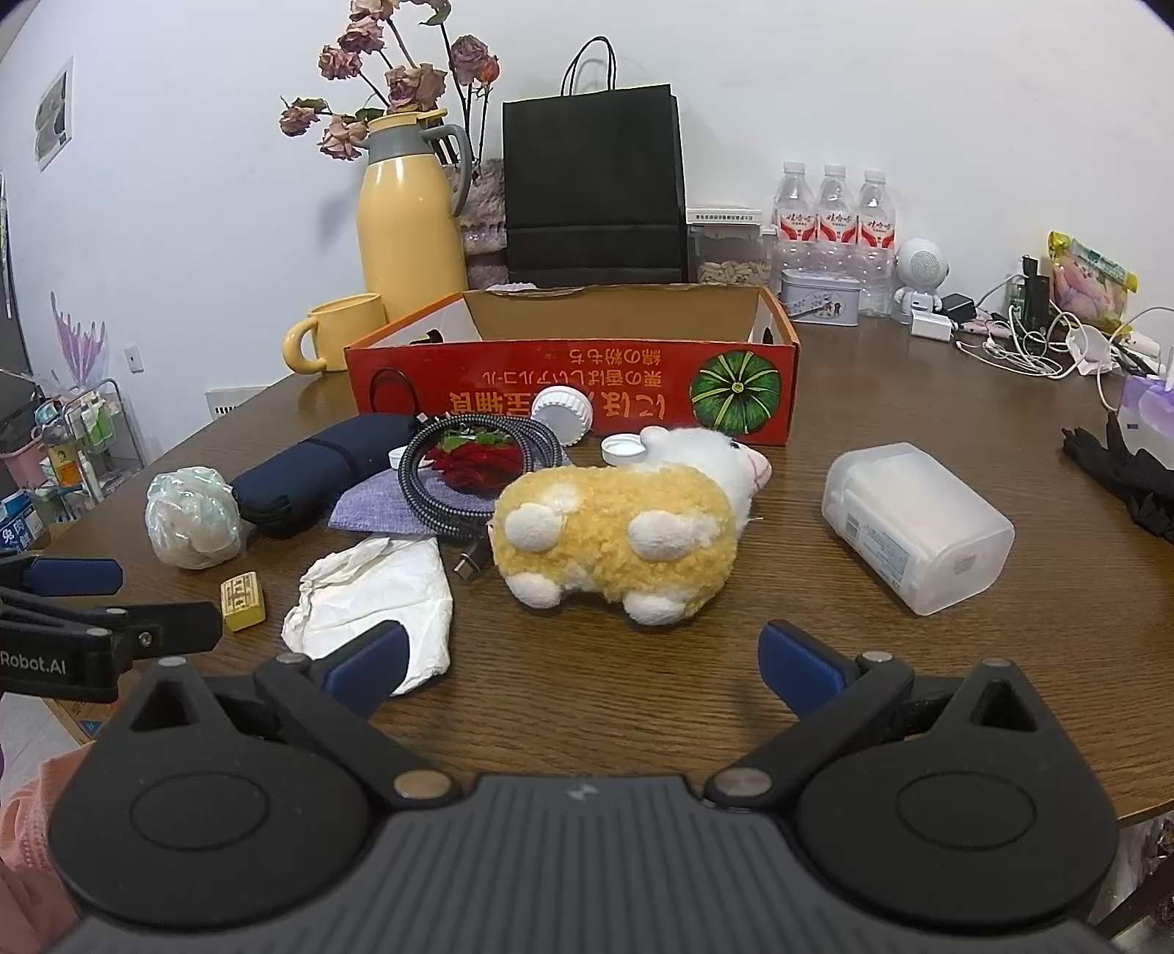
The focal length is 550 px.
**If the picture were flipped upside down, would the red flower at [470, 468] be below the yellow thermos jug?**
No.

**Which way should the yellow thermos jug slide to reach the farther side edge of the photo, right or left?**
Right.

